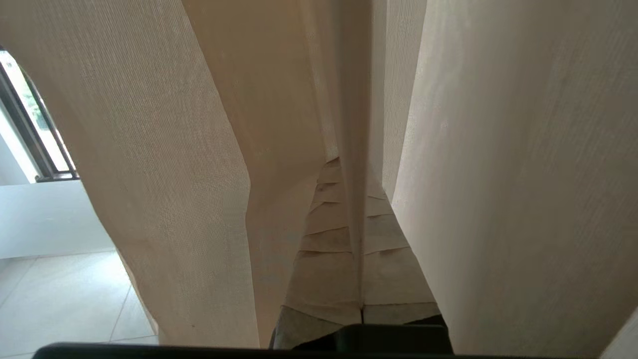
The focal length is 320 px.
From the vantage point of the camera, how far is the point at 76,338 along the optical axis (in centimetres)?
138.6

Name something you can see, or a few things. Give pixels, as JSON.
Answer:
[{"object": "curtains", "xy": [164, 174]}]
